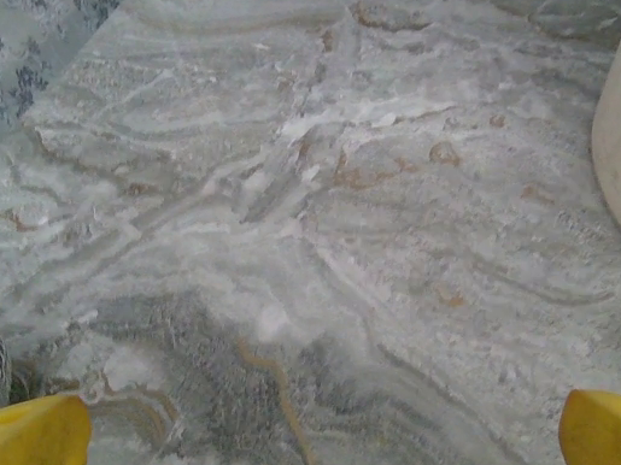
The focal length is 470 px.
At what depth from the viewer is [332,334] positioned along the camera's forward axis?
167 mm

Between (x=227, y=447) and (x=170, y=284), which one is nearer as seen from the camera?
(x=227, y=447)

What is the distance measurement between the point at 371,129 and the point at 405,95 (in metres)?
0.03

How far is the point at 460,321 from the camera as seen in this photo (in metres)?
0.16

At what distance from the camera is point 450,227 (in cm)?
18.9

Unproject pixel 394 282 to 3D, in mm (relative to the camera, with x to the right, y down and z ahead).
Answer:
(32, 19, 176)

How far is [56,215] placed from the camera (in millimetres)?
220

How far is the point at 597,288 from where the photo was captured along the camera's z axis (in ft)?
0.54

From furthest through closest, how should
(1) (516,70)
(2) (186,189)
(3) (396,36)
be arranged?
1. (3) (396,36)
2. (1) (516,70)
3. (2) (186,189)

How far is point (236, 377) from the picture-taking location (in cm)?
16.1

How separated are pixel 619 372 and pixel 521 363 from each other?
29 mm

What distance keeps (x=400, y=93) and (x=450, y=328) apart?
13.2 cm

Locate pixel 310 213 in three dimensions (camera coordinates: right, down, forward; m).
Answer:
(0.000, -0.008, 0.202)

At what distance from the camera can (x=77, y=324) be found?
18.2 cm

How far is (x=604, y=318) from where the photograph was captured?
15.8cm

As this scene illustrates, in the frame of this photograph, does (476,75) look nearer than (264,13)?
Yes

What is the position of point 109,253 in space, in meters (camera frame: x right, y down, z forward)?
(-0.086, 0.009, 0.202)

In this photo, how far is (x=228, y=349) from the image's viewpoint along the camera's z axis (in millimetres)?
168

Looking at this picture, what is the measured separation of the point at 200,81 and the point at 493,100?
159mm

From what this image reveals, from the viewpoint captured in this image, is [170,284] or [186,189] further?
[186,189]

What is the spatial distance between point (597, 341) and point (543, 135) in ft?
0.33

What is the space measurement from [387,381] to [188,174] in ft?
0.44

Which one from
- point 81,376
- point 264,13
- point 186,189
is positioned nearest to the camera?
point 81,376
